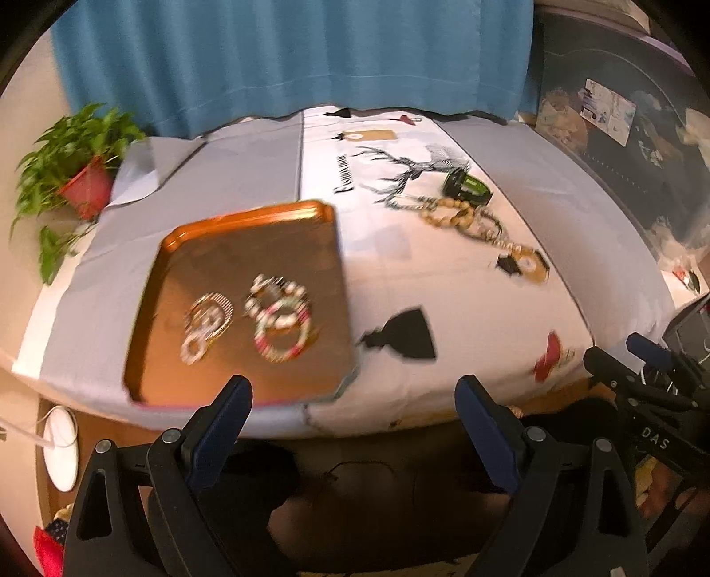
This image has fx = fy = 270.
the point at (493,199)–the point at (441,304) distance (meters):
0.223
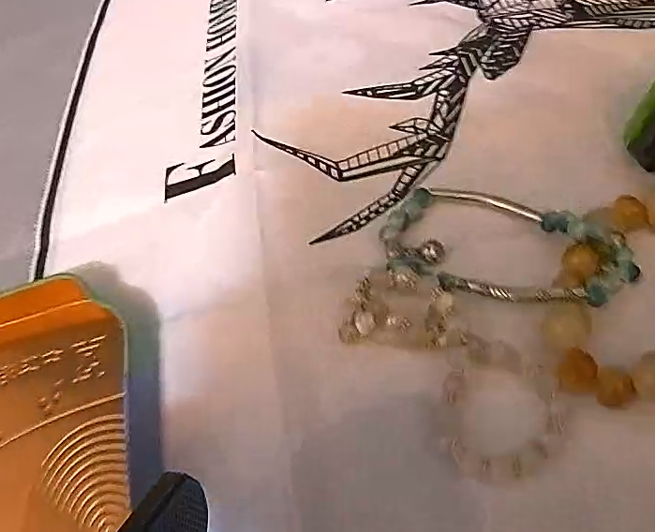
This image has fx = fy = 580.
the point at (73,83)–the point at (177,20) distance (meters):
0.058
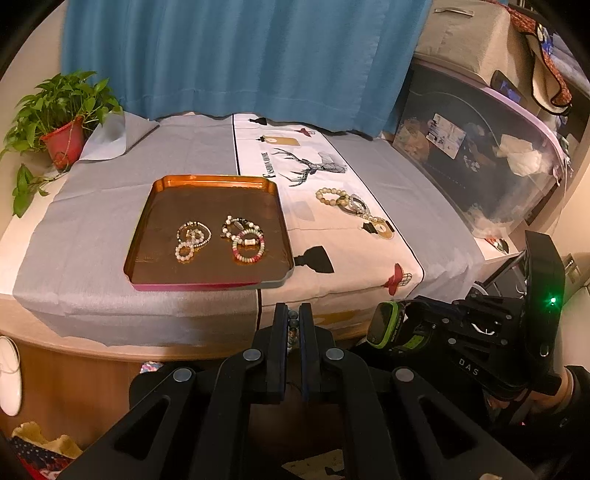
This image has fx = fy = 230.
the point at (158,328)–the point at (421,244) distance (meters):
0.546
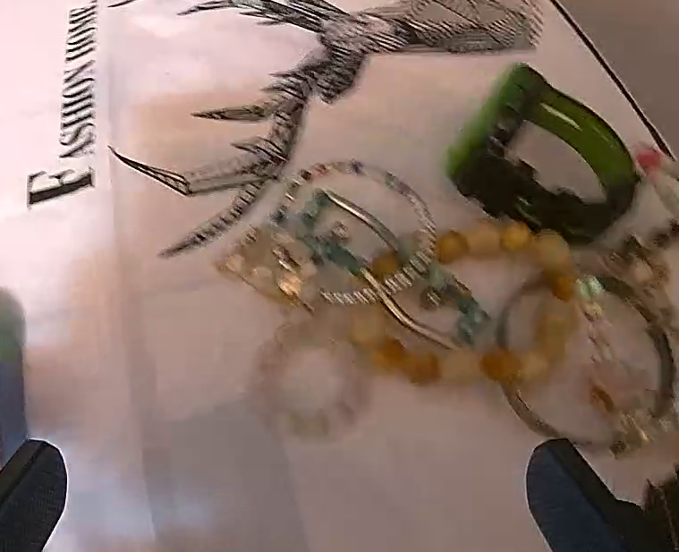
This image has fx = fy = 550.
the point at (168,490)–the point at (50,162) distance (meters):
0.131
